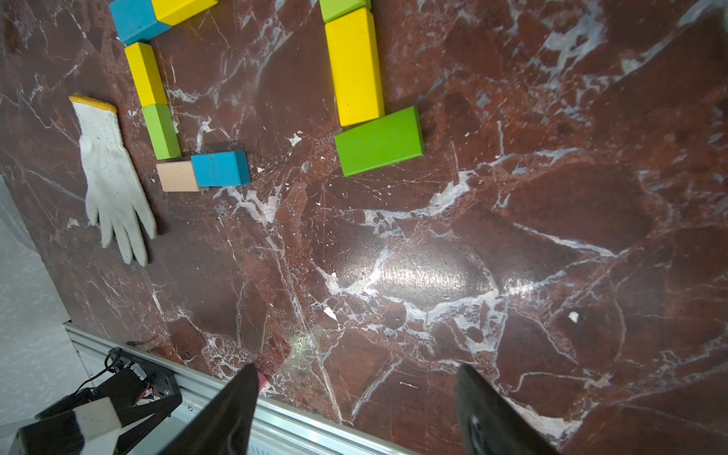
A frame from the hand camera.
Q: The wooden block located at (350, 32): lateral and vertical shift needed to align the TCP?
A: Left by 0.5 cm, up by 12.0 cm.
Q: What distance along the pointing axis separates the jaws from the light blue block located at (221, 169)?
A: 17.8 cm.
Q: how far from the green brick located at (382, 143) are the gripper tips right now
A: 13.5 cm.
